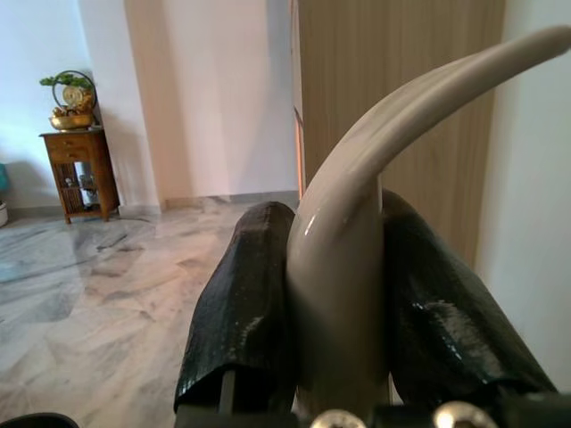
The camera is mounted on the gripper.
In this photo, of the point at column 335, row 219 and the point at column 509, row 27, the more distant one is the point at column 509, row 27.
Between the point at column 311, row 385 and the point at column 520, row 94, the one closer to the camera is the point at column 311, row 385.
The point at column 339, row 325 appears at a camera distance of 65 mm.
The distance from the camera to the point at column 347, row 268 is 62 mm.
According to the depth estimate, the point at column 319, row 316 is 65 mm from the camera.
